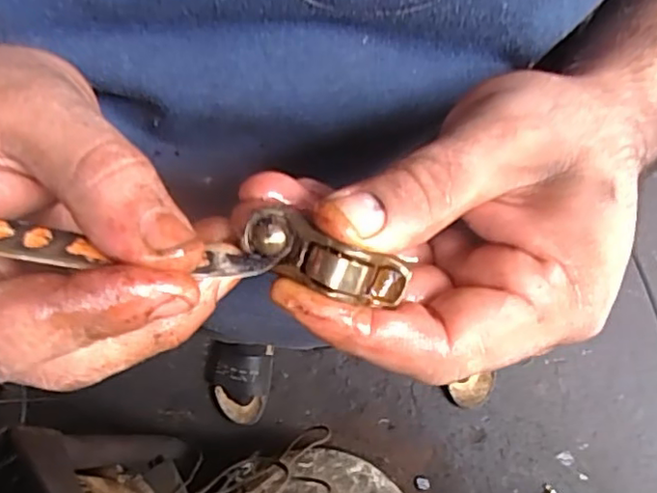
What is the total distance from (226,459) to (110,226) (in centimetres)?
125.1

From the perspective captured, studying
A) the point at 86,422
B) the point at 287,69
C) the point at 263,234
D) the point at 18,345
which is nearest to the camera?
the point at 18,345

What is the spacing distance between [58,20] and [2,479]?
0.816 ft

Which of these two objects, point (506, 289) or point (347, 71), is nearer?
point (506, 289)

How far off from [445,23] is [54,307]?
6.73 inches

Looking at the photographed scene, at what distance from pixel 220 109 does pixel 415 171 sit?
0.380 ft

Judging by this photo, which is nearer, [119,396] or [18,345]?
[18,345]

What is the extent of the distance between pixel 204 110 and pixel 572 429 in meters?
1.289

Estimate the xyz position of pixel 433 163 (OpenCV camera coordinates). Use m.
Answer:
(0.027, -0.021, 0.161)

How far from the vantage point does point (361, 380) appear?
1337 mm

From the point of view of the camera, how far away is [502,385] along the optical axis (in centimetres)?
135.9

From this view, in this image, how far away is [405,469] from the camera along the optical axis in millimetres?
1285

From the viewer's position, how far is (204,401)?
1348 millimetres

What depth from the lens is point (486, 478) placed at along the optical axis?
1296 mm

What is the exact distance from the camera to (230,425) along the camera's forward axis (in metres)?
1.323

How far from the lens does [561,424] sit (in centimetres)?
130.8

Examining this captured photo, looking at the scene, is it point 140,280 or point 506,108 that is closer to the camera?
point 140,280

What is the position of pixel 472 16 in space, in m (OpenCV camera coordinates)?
(0.051, -0.082, 0.223)

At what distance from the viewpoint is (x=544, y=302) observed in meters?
0.157

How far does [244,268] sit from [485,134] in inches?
2.86

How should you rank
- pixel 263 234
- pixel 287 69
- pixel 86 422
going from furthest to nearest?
pixel 86 422
pixel 287 69
pixel 263 234

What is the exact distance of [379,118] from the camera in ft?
0.860

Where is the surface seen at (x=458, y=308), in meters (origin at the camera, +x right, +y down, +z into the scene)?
(0.033, 0.016, 0.159)
